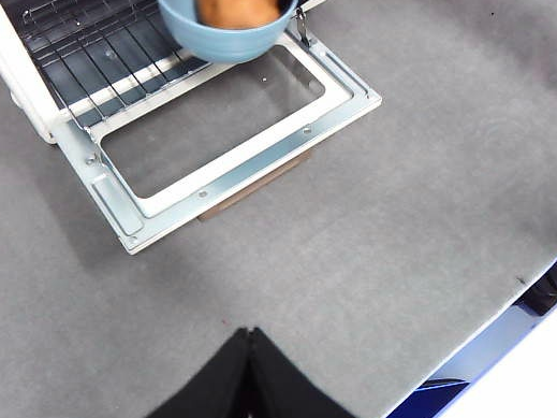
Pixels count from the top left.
For alignment with the gripper, which side of the frame should the orange-brown potato be shifted toward? right
is the blue bowl at x=215, y=45 left of the gripper? Write 1 for yes and 0 for no. 1
Looking at this image, if the gripper moves 60 cm forward, will the fingertips travel beyond the orange-brown potato? Write 1 for yes and 0 for no. 1
